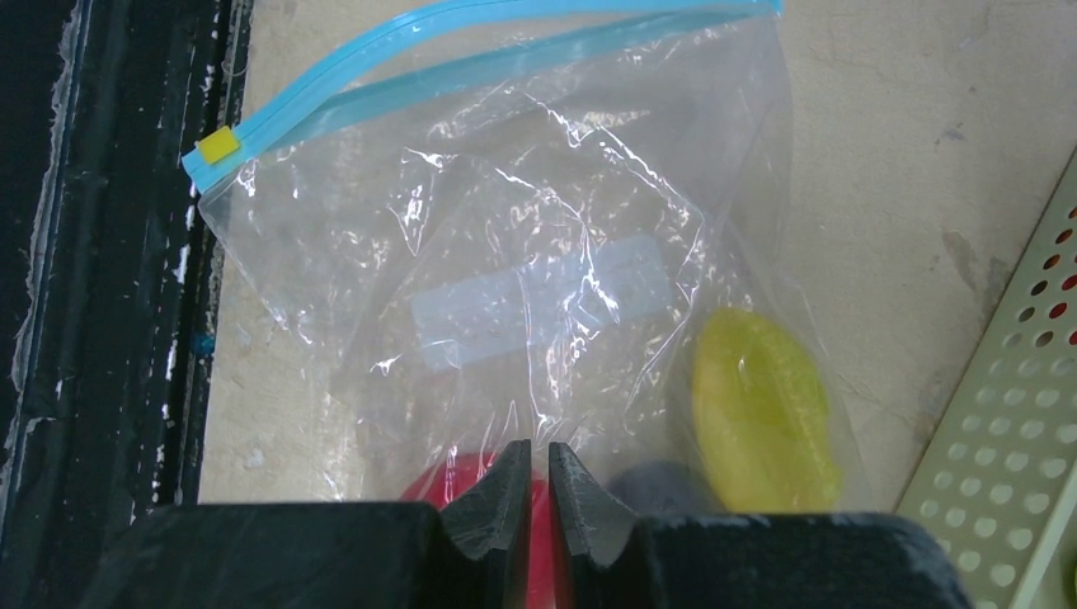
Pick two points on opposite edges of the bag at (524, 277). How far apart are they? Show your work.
Real size ≈ 25.2 cm
Edge pixels: (280, 323), (780, 230)
Size in the image = sqrt((780 - 280)^2 + (323 - 230)^2) = 509 px
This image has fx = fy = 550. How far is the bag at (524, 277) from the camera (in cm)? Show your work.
Depth = focal length * real size / size in the image = 550 * 25.2 / 509 = 27.2 cm
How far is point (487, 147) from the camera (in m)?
0.276
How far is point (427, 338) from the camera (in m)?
0.265
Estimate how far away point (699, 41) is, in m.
0.288
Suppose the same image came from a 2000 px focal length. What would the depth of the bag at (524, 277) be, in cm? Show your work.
Depth = focal length * real size / size in the image = 2000 * 25.2 / 509 = 99.0 cm
